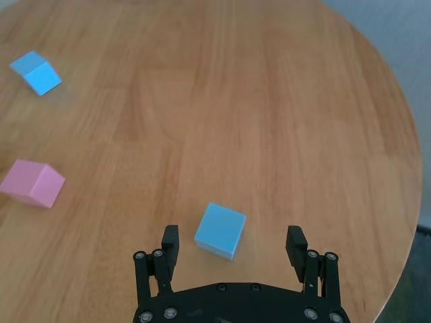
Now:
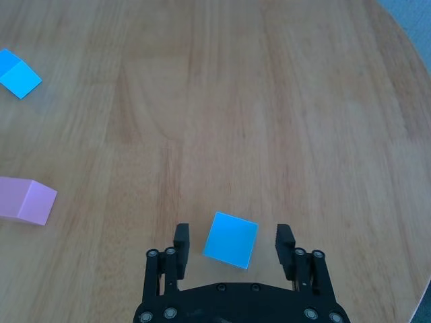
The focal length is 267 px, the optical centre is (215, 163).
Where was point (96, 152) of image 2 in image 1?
[104, 147]
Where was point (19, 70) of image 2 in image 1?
[43, 70]
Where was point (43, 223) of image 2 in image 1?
[49, 206]
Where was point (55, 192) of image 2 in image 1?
[64, 178]
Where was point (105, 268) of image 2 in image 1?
[103, 250]
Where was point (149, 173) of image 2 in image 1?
[151, 169]
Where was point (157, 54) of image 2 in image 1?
[167, 67]
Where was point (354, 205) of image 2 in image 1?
[334, 209]
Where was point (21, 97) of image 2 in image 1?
[41, 94]
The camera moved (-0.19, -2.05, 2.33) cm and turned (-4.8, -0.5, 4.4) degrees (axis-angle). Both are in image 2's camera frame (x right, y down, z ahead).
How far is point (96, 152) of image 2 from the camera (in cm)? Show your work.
Match in image 1: (104, 147)
Lens distortion: small
Corrected for the turn = (104, 147) rotated by (4.8, 0.5, -4.4) degrees = (104, 133)
Shift in y = 133 - 152 = -19 px
Pixels from centre = 133 - 163 = -30 px
Depth = (focal length · move down - pixels from centre · move ahead) / shift = (267 · (-2.05) - (-30) · 2.33) / (-19) = (-547.35 - (-69.9)) / (-19) = -477.45 / (-19) = 25.1 cm
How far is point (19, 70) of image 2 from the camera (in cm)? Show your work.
Match in image 1: (43, 70)
Lens distortion: small
Corrected for the turn = (43, 70) rotated by (4.8, 0.5, -4.4) degrees = (33, 59)
Shift in x = 33 - 19 = 14 px
Pixels from centre = 33 - 215 = -182 px
Depth = (focal length · move right - pixels from centre · move ahead) / shift = (267 · (-0.19) - (-182) · 2.33) / 14 = (-50.73 - (-424.06)) / 14 = 373.33 / 14 = 26.7 cm
